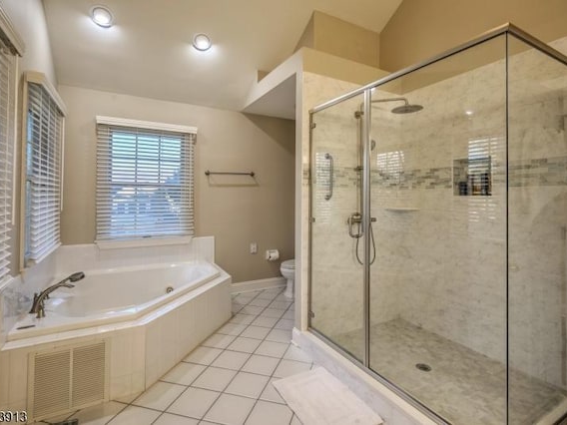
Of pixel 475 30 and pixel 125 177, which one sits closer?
pixel 475 30

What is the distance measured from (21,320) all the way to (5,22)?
5.14 ft

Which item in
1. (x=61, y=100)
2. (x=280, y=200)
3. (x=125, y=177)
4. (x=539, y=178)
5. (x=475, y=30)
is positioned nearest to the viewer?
(x=539, y=178)

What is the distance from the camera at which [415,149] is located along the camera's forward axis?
2.48 metres

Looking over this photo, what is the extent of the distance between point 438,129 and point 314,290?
63.3 inches

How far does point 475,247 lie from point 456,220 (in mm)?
235

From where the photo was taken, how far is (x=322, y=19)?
2.65 metres

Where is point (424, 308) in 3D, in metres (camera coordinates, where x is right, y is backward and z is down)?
(1.18, -2.49, 0.81)

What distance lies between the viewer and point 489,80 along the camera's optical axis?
6.38ft

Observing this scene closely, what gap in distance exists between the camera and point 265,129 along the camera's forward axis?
3.78 m

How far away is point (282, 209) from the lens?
12.9ft

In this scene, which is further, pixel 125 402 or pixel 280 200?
pixel 280 200

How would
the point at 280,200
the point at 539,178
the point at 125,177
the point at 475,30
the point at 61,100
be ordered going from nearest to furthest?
the point at 539,178 → the point at 475,30 → the point at 61,100 → the point at 125,177 → the point at 280,200

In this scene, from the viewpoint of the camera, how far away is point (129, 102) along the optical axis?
3.10m

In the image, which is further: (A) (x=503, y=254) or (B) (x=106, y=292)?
(B) (x=106, y=292)

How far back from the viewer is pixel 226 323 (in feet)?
9.16

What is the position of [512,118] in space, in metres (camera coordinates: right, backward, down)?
(1.27, -1.64, -0.52)

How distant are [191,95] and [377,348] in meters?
2.98

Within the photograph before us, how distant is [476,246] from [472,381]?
0.88 m

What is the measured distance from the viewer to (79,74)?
2787 millimetres

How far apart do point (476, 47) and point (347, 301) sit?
183 cm

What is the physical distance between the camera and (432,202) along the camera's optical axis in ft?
7.92

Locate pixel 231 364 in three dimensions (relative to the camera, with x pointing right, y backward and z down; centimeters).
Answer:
(-36, -211, 106)
